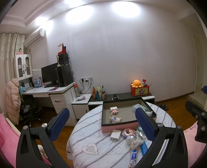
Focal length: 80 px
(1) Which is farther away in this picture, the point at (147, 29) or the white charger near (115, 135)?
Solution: the point at (147, 29)
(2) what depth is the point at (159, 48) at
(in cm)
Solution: 124.8 centimetres
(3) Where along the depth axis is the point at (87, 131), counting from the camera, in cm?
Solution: 34.8 centimetres
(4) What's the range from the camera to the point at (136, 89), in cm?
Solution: 130.9 centimetres
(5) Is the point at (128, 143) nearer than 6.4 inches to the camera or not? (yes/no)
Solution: no
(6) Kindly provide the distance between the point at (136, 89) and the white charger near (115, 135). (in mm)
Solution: 1165 millimetres
